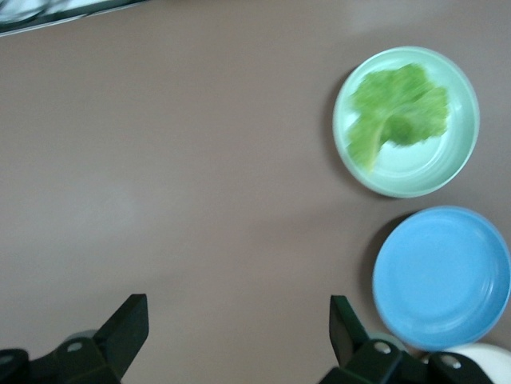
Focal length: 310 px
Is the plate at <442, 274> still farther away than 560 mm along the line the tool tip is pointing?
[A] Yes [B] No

[B]

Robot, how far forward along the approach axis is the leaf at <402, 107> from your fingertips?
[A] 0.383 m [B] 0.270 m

[B]

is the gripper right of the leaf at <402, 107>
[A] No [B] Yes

[A]

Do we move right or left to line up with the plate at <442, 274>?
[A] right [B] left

[A]

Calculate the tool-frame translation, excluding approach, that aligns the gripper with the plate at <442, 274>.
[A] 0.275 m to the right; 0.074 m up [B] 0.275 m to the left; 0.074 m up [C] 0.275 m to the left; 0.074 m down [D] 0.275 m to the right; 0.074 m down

[D]

